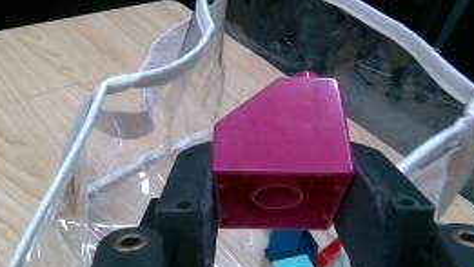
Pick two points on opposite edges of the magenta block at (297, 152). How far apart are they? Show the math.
Real size ≈ 2.8 cm
Edge pixels: (213, 152), (351, 152)
Size in the image = 351 - 213 = 138 px
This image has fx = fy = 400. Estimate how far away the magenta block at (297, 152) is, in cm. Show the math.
Distance from the camera = focal length · real size / size in the image = 400 · 2.8 / 138 = 8.1 cm
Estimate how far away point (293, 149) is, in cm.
8.0
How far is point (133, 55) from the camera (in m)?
0.53
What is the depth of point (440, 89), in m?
0.22
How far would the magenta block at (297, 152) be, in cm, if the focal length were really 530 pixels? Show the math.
Distance from the camera = focal length · real size / size in the image = 530 · 2.8 / 138 = 10.8 cm
